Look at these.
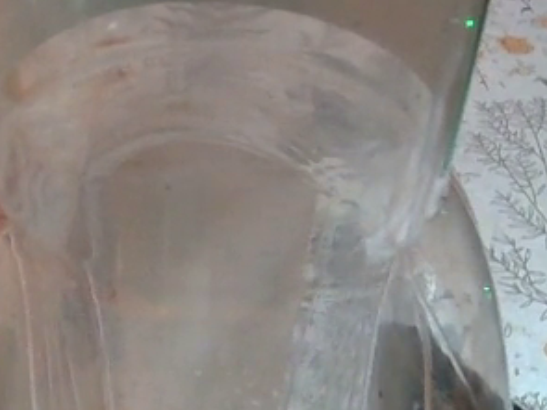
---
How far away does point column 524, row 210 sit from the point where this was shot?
37.8 cm

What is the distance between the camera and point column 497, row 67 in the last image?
46.3 cm

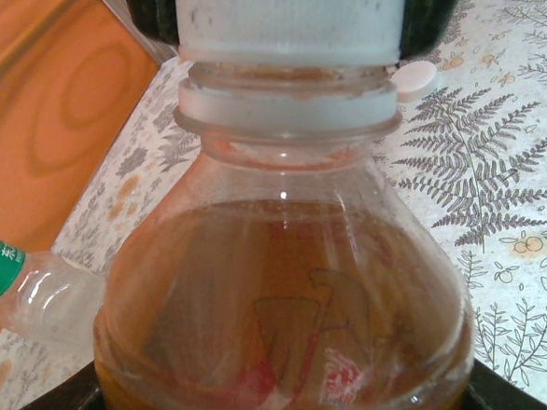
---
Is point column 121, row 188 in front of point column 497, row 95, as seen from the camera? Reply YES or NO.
NO

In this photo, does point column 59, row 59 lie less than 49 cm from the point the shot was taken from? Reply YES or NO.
NO

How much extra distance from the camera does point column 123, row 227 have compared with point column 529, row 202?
23.7 cm

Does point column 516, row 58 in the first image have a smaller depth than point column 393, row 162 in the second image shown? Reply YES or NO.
NO

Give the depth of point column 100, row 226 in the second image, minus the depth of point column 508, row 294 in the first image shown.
13.7 cm

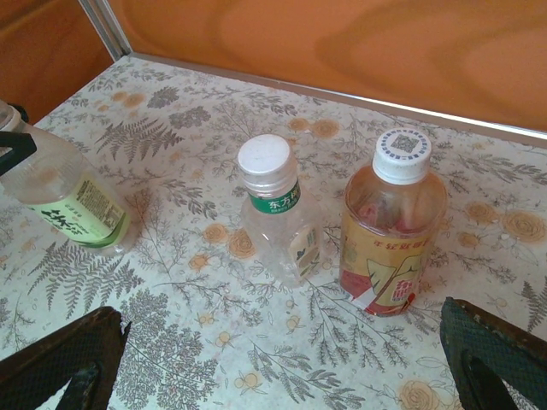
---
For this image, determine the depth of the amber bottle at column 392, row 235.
20.0 cm

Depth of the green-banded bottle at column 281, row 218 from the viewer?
25.5 cm

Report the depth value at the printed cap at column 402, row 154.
17.6 cm

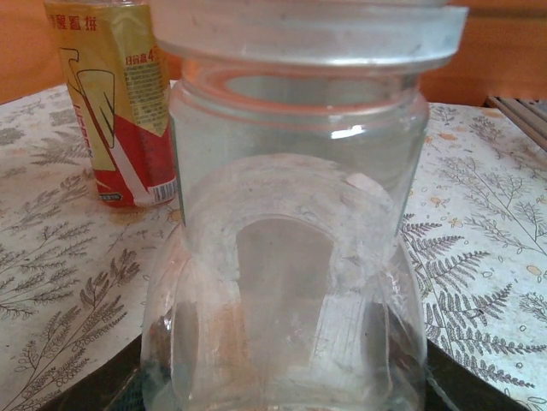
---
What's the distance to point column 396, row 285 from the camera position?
19.8 cm

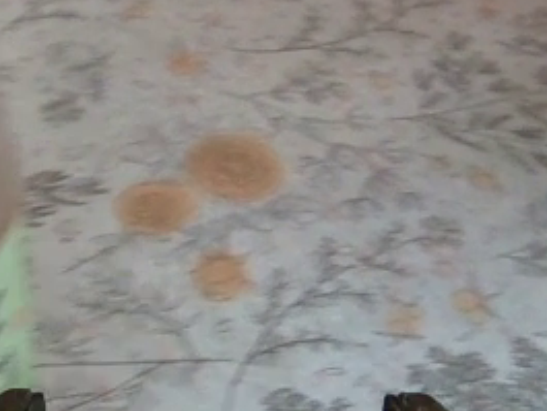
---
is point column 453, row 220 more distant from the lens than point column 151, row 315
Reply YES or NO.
YES

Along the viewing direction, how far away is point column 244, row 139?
34.4 cm

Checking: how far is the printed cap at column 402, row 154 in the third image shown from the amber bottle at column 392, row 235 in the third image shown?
5.1 cm

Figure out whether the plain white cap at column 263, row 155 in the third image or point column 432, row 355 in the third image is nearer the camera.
the plain white cap at column 263, row 155 in the third image

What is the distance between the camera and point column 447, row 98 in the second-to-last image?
56.6 cm

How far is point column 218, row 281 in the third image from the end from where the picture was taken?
35.6 cm

